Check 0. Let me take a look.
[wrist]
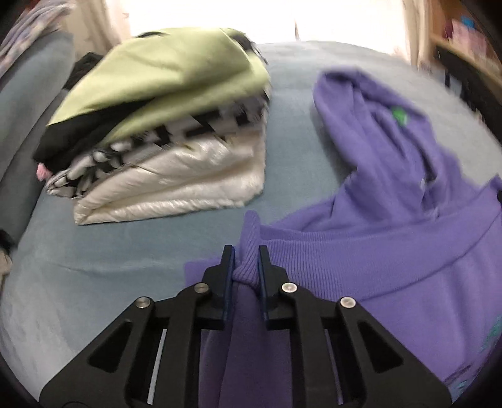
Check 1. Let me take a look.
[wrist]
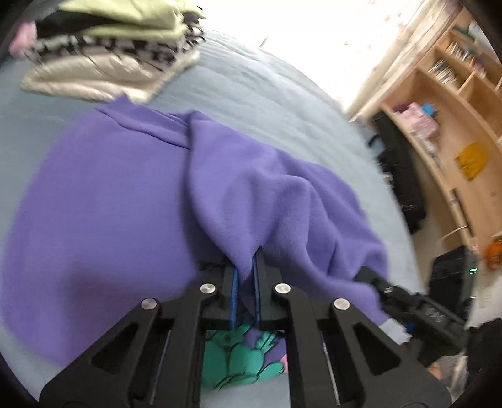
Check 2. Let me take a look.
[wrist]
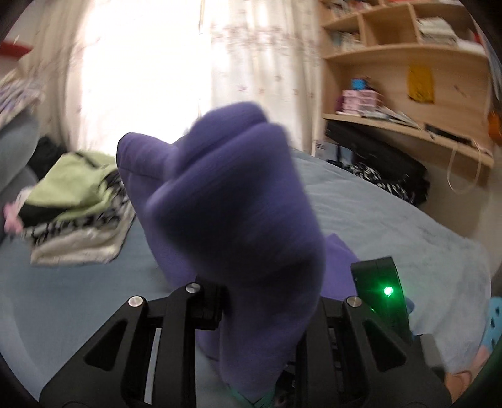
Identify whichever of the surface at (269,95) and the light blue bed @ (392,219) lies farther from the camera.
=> The surface at (269,95).
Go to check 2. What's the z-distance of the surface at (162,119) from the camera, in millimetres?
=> 1381 mm.
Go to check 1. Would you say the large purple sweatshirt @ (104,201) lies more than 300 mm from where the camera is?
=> Nope.
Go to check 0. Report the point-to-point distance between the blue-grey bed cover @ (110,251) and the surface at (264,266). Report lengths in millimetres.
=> 210 mm.
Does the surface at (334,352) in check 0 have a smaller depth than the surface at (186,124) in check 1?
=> Yep.
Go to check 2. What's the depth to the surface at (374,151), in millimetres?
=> 1161 mm.
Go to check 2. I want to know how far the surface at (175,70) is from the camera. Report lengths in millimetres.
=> 1216 mm.
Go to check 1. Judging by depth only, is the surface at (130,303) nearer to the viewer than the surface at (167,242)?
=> Yep.
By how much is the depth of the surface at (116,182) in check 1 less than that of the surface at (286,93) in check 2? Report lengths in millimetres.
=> 1375 mm.
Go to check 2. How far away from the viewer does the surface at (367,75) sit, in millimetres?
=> 1192 mm.
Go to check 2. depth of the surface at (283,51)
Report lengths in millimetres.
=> 1297 mm.
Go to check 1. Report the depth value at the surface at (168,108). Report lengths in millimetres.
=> 282 mm.
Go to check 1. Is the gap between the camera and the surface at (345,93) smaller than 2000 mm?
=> Yep.
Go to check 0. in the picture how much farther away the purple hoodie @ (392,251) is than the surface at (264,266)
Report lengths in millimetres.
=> 39 mm.
